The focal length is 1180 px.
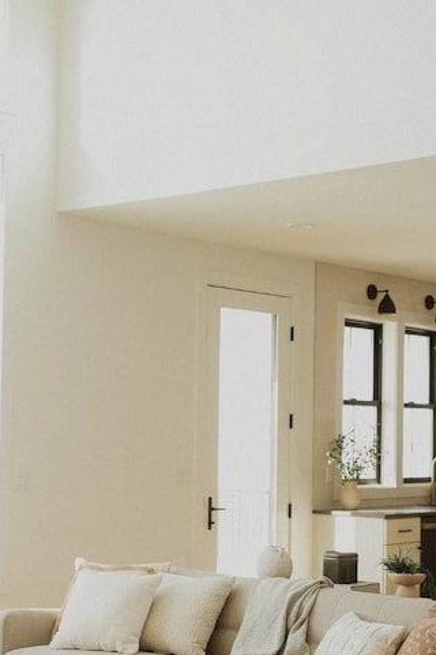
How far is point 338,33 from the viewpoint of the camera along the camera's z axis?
17.6 feet

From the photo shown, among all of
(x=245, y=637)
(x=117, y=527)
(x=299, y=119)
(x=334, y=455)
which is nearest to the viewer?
(x=245, y=637)

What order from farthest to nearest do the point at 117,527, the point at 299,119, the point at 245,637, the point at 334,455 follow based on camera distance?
the point at 334,455 > the point at 117,527 > the point at 299,119 > the point at 245,637

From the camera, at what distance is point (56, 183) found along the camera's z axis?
261 inches

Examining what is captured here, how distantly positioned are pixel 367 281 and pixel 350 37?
356 cm

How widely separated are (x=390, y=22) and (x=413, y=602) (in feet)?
8.13

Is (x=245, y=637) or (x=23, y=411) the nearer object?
(x=245, y=637)

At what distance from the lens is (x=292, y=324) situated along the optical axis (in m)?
7.97

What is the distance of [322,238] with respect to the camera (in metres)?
7.24

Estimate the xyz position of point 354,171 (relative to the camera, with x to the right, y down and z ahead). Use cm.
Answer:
(61, -70, 534)

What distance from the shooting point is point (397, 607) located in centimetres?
433

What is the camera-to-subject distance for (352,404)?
28.1ft

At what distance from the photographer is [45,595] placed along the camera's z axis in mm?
6396

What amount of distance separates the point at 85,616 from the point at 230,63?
108 inches

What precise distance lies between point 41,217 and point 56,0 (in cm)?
125

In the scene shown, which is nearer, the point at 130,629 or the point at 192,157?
the point at 130,629

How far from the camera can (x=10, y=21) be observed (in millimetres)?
6462

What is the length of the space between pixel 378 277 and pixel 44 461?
134 inches

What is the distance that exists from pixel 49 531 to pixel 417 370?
3.90 meters

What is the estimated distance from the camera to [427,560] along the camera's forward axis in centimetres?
867

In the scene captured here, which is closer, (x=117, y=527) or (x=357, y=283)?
(x=117, y=527)

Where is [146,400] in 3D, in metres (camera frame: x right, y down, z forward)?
(-0.42, 0.43, 6.99)

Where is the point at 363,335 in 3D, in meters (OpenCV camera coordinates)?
(1.08, 0.06, 8.80)
